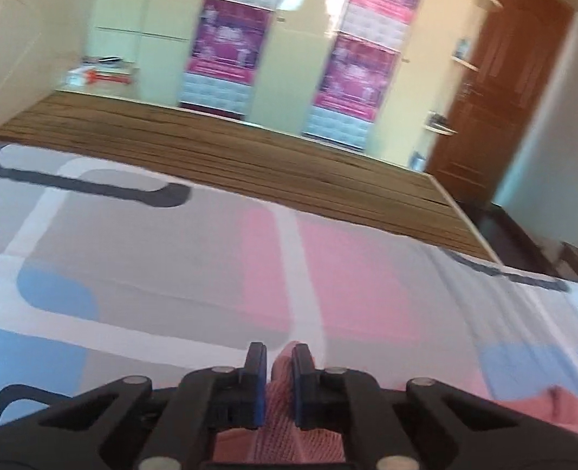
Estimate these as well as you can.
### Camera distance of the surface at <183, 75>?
214.4 centimetres from the camera.

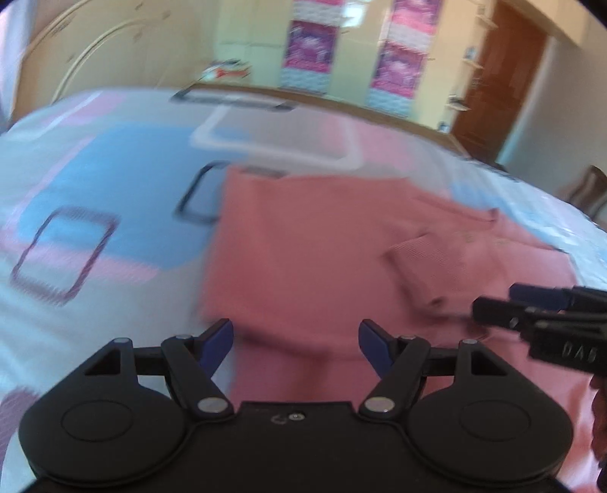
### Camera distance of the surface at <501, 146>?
264.9 centimetres from the camera.

